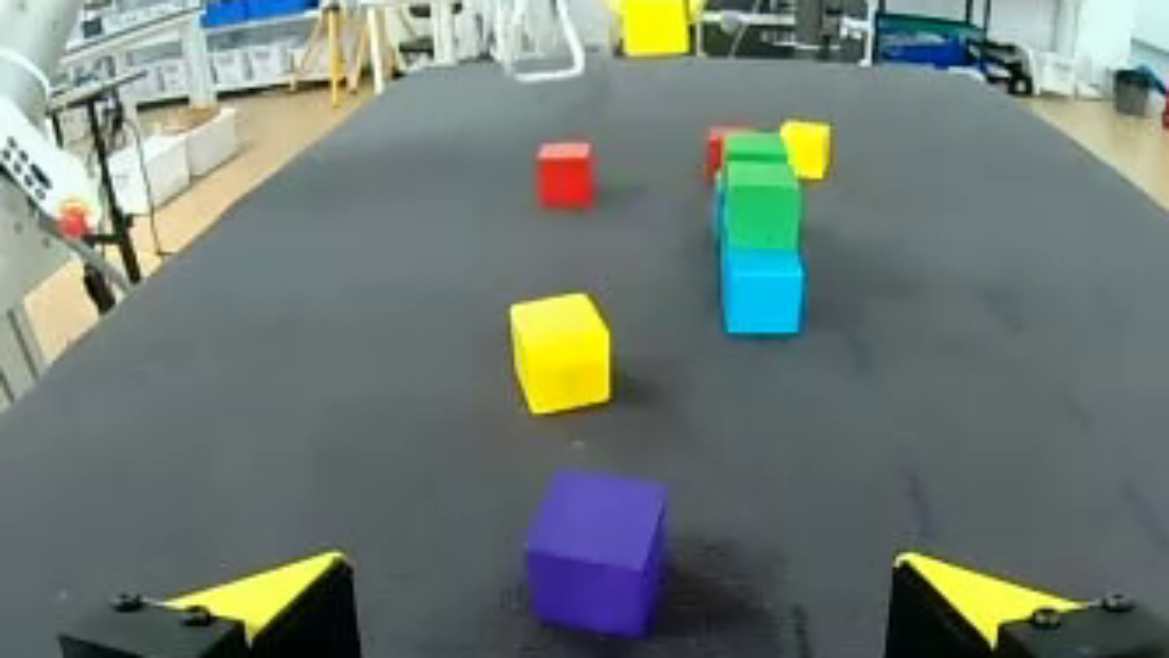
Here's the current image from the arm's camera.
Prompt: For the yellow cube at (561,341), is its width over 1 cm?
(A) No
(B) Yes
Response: B

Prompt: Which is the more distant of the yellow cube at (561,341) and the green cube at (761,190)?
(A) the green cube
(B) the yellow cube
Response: A

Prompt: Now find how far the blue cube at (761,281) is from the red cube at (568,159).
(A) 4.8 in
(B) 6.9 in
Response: B

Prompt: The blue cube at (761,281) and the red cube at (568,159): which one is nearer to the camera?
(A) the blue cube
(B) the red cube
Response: A

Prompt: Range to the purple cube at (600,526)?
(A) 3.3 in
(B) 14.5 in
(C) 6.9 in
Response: C

